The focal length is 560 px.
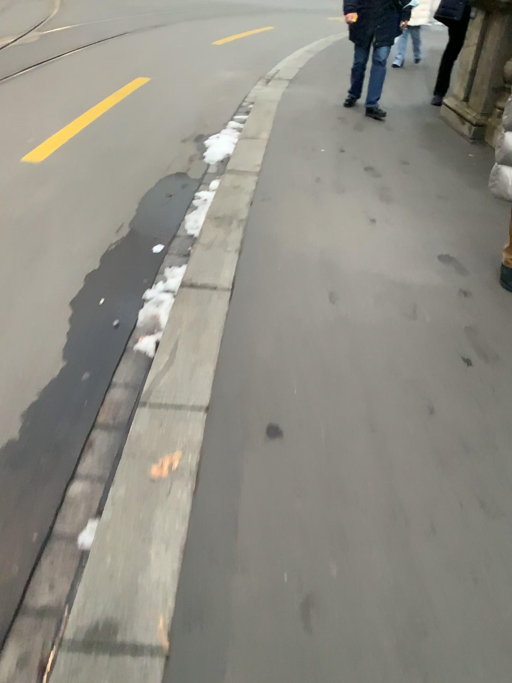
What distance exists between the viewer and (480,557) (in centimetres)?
149

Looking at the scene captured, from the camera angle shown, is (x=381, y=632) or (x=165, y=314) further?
(x=165, y=314)

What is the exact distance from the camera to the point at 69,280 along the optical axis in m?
2.74

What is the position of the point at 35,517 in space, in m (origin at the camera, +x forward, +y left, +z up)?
(1.63, 0.64, -0.53)

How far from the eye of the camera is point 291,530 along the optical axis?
153 centimetres

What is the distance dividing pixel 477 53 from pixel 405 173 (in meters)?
1.40

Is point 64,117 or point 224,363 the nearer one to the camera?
point 224,363

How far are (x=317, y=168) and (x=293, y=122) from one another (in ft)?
3.77

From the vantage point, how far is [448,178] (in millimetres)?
3936

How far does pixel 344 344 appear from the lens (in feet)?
7.39

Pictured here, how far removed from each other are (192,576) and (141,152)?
3.68 meters

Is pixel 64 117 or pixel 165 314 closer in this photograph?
pixel 165 314

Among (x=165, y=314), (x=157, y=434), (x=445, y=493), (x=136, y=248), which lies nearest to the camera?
(x=445, y=493)

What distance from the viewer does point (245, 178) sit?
3754mm

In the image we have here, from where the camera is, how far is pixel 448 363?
7.17 feet

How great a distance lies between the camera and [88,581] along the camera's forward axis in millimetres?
1388

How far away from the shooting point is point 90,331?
7.87ft

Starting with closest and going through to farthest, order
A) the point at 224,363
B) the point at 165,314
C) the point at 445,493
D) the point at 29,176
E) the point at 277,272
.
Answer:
the point at 445,493 < the point at 224,363 < the point at 165,314 < the point at 277,272 < the point at 29,176

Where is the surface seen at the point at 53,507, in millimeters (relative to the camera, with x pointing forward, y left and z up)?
(1669, 598, -512)

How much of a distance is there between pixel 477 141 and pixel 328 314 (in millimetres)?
3072

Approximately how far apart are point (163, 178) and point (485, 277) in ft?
7.50

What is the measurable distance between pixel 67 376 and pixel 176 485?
29.5 inches

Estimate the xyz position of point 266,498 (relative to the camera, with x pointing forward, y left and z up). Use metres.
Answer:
(1.61, -0.03, -0.47)
